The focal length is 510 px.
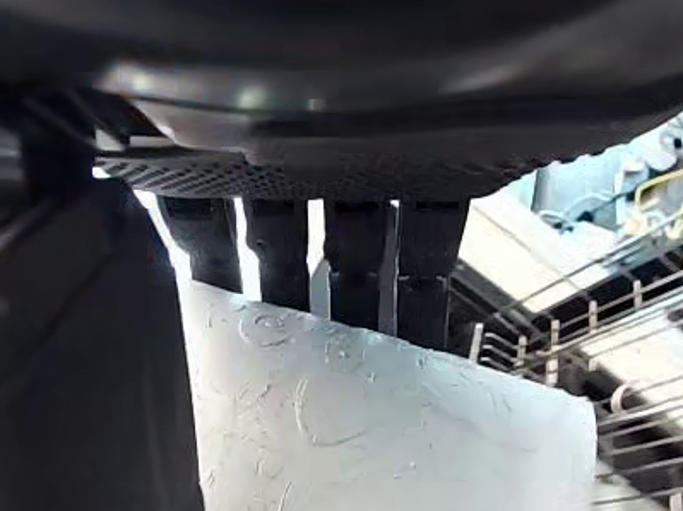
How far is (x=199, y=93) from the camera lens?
5.6 cm

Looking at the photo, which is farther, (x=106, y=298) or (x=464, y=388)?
(x=464, y=388)

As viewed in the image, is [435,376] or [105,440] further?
[435,376]

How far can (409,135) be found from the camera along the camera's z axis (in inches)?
2.54

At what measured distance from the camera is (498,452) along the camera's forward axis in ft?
0.324

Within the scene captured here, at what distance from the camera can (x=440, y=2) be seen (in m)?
0.052

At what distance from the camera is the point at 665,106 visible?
0.213 feet

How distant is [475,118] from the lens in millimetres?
62

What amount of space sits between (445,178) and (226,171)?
0.033 meters

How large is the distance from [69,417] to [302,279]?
0.301ft

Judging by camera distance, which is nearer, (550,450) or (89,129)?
(89,129)

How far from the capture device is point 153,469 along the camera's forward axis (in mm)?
61

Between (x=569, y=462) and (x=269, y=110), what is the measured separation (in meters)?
0.087

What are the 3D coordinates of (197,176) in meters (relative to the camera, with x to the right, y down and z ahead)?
(-0.022, -0.012, 0.079)

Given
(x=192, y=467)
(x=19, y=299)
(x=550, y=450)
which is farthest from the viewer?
(x=550, y=450)

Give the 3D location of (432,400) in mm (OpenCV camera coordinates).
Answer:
(18, 29, 102)

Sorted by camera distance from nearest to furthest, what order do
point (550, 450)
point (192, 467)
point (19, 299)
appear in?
point (19, 299) < point (192, 467) < point (550, 450)

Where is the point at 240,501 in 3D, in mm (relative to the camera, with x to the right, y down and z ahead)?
(-17, 42, 88)

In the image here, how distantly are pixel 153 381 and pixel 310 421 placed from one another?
0.042 m

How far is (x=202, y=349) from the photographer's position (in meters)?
0.112

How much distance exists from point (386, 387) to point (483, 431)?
2.0 cm

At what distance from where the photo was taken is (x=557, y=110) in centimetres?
6.1

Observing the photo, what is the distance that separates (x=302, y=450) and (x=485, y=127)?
6.5 cm
